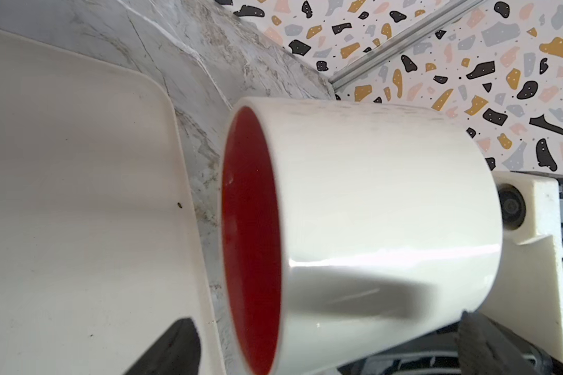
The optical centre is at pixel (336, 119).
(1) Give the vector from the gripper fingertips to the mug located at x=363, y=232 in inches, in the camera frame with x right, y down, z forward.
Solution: 0.3, -1.1, -0.3
